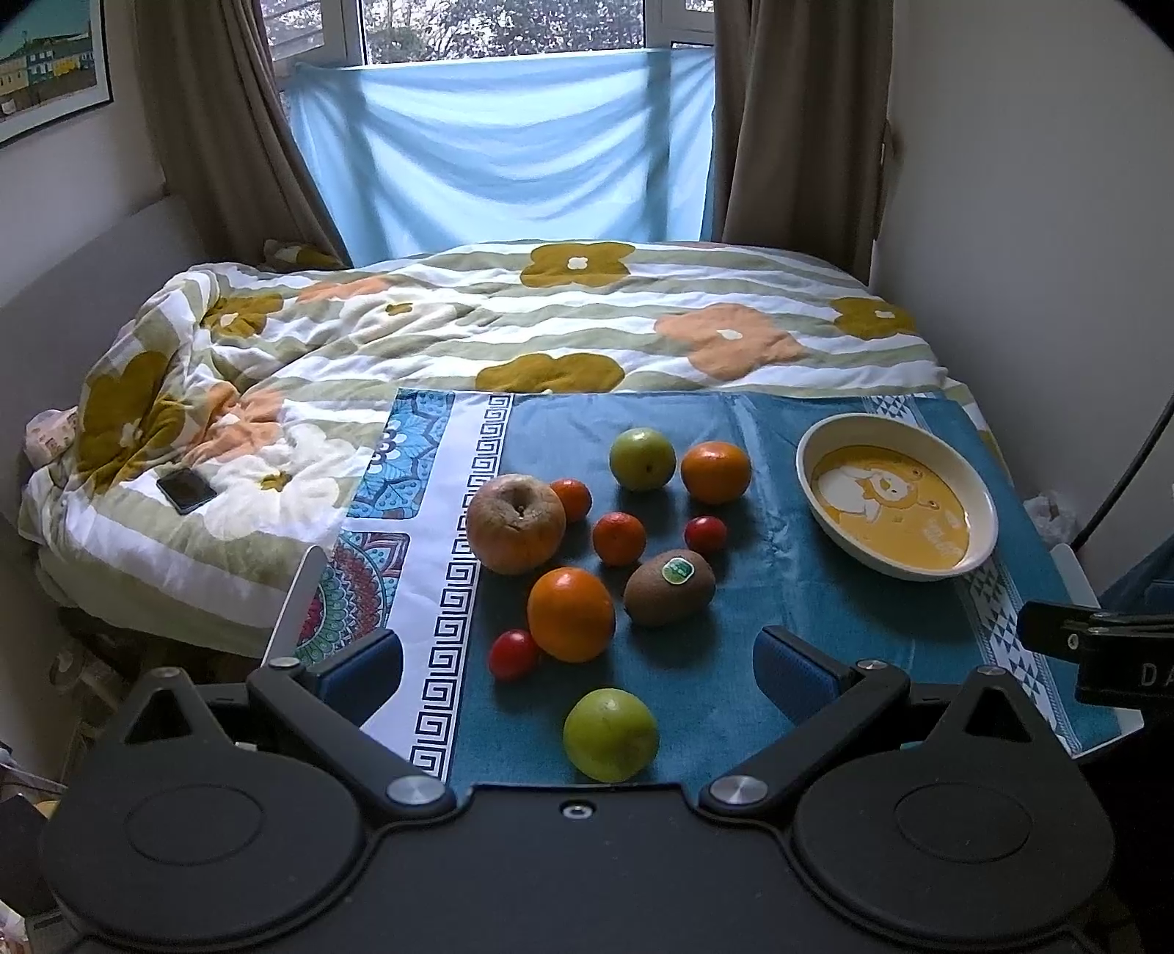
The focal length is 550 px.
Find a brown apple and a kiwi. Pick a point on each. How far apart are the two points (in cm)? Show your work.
Brown apple: at (516, 523), depth ≈ 36.4 cm
Kiwi: at (670, 588), depth ≈ 35.1 cm
Difference in the image plane ≈ 10.9 cm
Depth difference = 36.4 − 35.1 = 1.3 cm
Total distance = √(difference in the image plane² + depth difference²) = √(10.9² + 1.3²) = 11.0 cm
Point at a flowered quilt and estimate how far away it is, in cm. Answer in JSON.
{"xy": [514, 331], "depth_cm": 105.8}
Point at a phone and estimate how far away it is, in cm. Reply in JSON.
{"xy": [186, 489], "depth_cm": 76.1}
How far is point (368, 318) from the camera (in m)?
1.094
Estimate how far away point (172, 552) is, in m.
0.660
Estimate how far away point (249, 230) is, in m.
1.405
